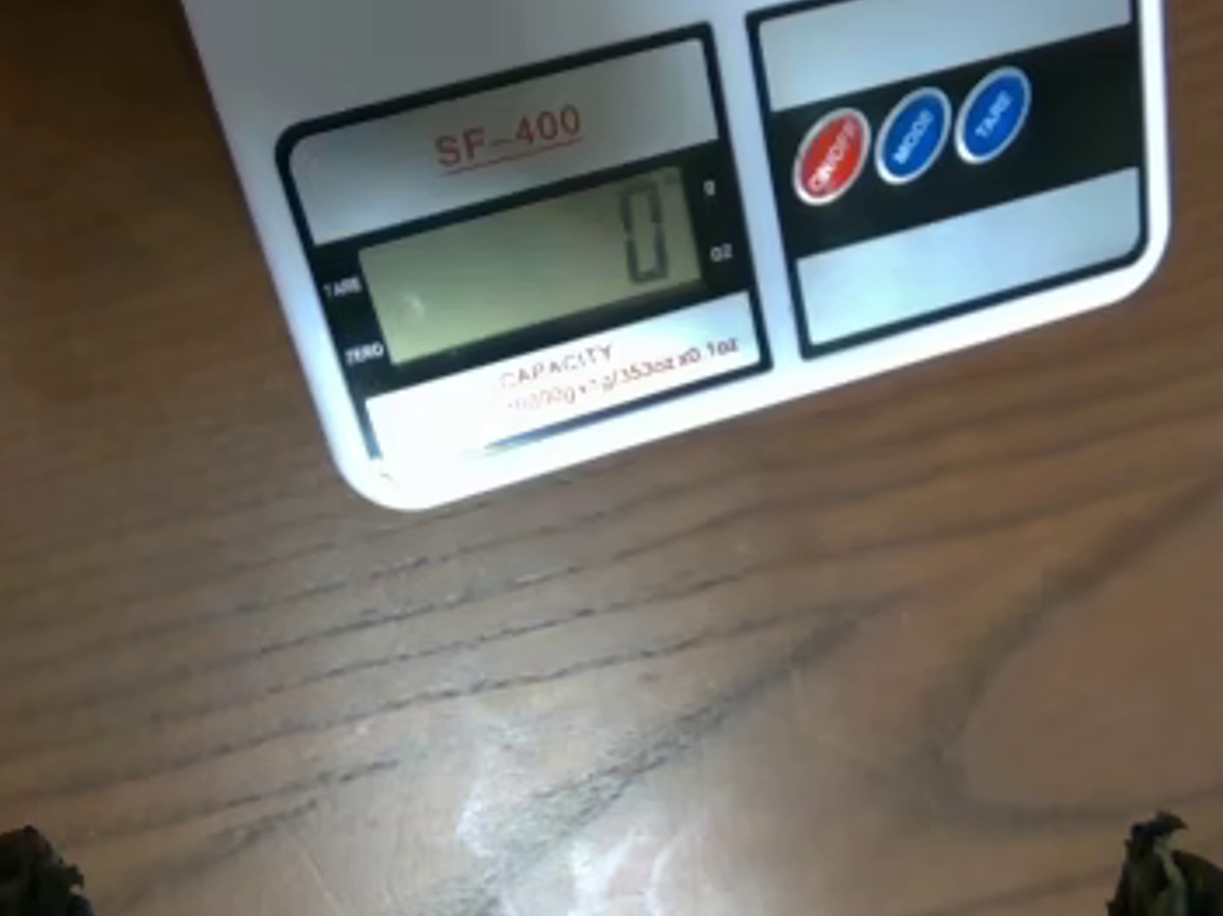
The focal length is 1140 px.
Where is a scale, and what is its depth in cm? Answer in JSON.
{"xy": [702, 148], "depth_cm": 17.6}
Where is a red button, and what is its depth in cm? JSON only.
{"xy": [831, 154], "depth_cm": 18.1}
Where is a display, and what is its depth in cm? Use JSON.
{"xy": [500, 273], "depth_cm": 17.5}
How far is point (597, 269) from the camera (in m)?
0.179
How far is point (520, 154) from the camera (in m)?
0.170
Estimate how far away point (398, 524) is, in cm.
19.9
